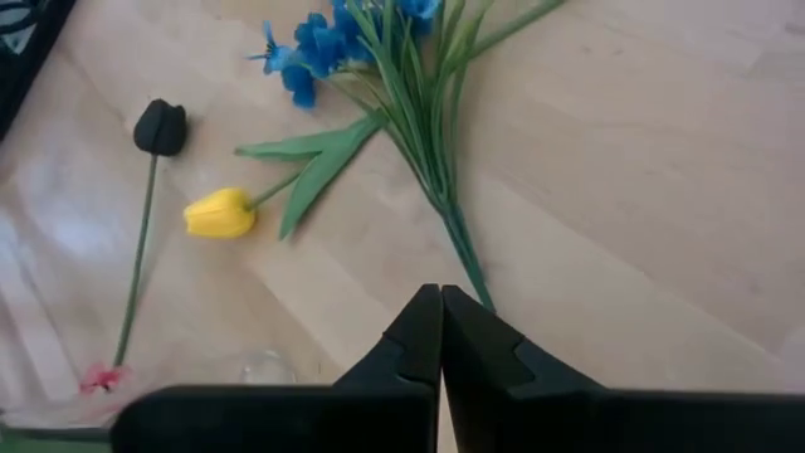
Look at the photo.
The span of the yellow bud @ 219,218 from edge to edge is 3.0 cm.
The object referred to as the yellow bud @ 219,218 is roughly 4.2 cm long.
Depth-wise, of the yellow bud @ 219,218 and the green stem @ 152,169, the nearer is the yellow bud.
The dark bud @ 160,130 and the yellow bud @ 219,218 are 11.5 cm apart.
